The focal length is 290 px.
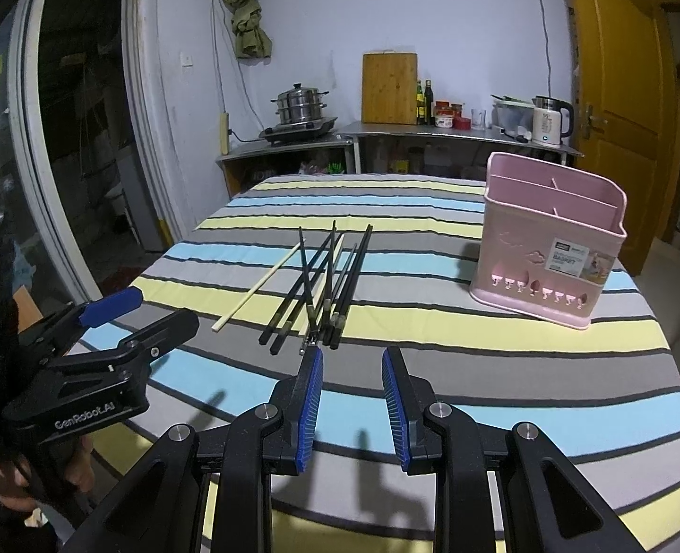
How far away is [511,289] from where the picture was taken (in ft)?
0.830

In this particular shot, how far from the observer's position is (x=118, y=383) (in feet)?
0.287

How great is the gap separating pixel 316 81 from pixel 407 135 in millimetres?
780

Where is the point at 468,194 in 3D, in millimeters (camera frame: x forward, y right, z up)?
(526, 255, 166)

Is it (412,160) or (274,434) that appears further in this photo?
(412,160)

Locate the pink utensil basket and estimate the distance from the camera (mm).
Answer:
[550, 243], 205 mm

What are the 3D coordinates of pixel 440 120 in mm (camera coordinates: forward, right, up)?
(1322, 527, 831)

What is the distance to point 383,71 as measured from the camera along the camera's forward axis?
1315 millimetres

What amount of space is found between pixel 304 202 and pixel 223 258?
21.5cm

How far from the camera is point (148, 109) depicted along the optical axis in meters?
0.942

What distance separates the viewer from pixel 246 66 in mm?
1437

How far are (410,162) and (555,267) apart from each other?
4.782 feet

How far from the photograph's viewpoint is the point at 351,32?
48.80 inches

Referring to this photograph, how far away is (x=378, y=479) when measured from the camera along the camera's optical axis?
152 millimetres

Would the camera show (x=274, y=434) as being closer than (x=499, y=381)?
Yes

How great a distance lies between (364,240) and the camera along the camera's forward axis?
0.399 meters

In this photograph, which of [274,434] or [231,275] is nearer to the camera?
[274,434]

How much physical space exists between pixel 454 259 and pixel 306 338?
208mm
